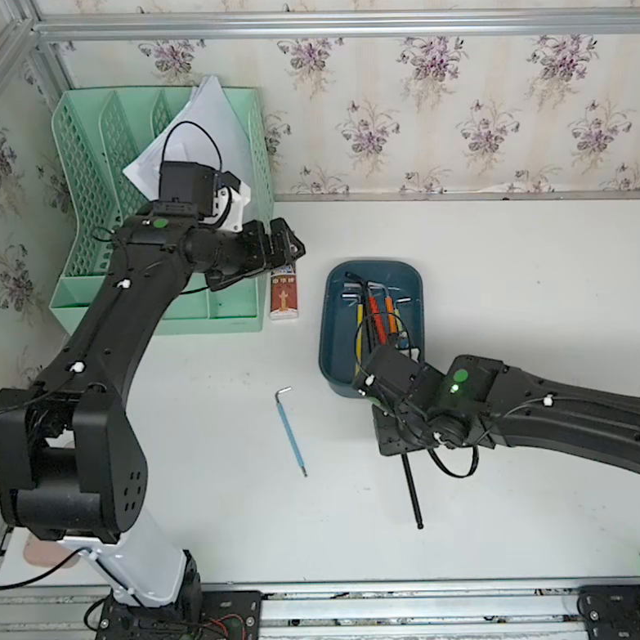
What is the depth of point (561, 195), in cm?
126.0
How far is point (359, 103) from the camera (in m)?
1.118
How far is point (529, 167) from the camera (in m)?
1.240
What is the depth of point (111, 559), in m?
0.532
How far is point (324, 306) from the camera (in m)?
0.987
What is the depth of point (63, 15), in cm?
94.7
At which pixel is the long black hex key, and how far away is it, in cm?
(368, 332), 101.4 cm
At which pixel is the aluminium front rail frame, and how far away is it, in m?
(537, 626), 0.756 m
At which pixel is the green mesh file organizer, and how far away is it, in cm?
(98, 131), 97.5 cm
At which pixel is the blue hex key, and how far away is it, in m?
(284, 422), 0.924 m
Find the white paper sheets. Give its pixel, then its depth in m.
(208, 129), 0.761 m
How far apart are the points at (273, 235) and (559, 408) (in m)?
0.421
